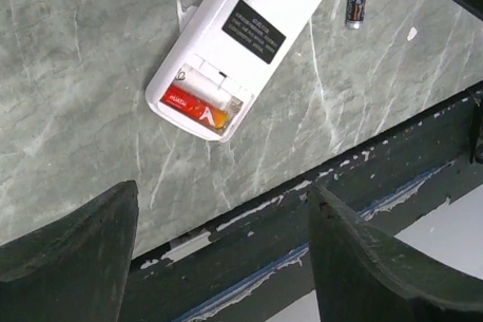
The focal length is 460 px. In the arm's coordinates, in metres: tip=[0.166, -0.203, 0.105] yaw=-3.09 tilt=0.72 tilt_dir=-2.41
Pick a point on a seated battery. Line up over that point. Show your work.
Seated battery: at (195, 94)
Going straight down, the gripper lands at: (115, 100)
Offset right in the image ≈ 0.037 m
Offset up in the image ≈ 0.000 m
Image right, in the arm's axes = (cos(yaw), sin(yaw)) = (cos(-3.09), sin(-3.09)) = (-0.999, -0.052)
Image up, in the arm's axes = (-sin(yaw), cos(yaw)) = (0.052, -0.999)
Move = offset right × image right + offset up × image up = 0.037 × (-0.999, -0.052) + 0.000 × (0.052, -0.999) = (-0.037, -0.002) m
Goal = tip + move = (0.166, -0.203) + (-0.037, -0.002) = (0.129, -0.205) m
Length of the move = √((-0.037)² + (-0.002)²) = 0.037 m
Lined up already (within 0.02 m)? 0.037 ≥ 0.02, so no
